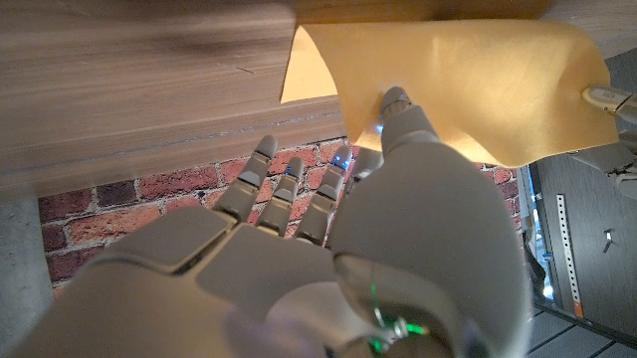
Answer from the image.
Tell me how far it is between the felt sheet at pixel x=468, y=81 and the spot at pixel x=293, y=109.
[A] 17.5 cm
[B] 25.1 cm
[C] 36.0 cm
[B]
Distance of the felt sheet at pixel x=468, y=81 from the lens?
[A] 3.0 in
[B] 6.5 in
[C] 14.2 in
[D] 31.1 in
[B]
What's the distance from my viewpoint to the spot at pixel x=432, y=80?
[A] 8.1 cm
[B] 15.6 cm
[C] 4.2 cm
[B]
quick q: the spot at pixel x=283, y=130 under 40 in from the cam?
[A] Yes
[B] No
[A]
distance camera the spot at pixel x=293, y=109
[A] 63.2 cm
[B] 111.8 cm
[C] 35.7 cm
[C]
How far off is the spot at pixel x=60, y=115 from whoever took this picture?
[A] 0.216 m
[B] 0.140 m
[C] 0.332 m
[A]
